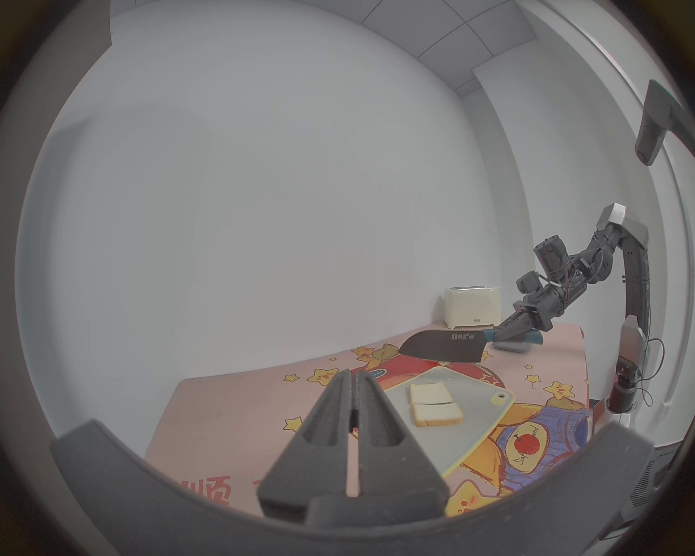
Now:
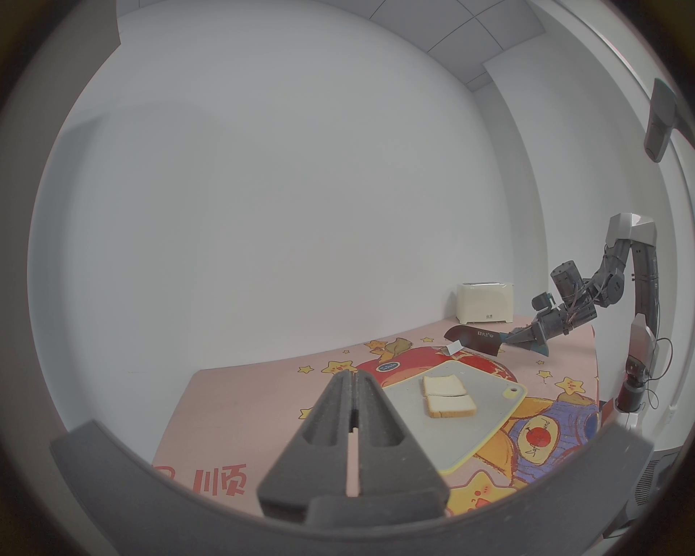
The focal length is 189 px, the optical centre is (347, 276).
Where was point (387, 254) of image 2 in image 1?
[373, 260]
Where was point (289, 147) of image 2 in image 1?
[275, 152]
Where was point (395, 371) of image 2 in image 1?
[381, 379]
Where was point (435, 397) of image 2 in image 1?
[421, 406]
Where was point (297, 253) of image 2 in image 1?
[282, 260]
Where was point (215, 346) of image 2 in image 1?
[200, 355]
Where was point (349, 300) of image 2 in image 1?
[335, 307]
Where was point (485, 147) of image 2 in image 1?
[473, 152]
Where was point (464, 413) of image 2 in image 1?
[450, 421]
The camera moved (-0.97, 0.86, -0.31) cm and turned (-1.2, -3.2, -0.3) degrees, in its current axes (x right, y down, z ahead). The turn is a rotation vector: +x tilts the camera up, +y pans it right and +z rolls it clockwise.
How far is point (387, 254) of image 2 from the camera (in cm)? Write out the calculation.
Match in image 1: (373, 260)
Lens distortion: small
With the camera's turn undone = (373, 260) rotated by (1.2, 3.2, 0.3) degrees = (384, 256)
Parallax in x = 384 − 387 = -3 px, too small to triangulate
Depth by eye ≈ 63.3 cm
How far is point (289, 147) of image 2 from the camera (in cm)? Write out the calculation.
Match in image 1: (275, 152)
Lens distortion: too large to triangulate
Depth by eye ≈ 47.7 cm
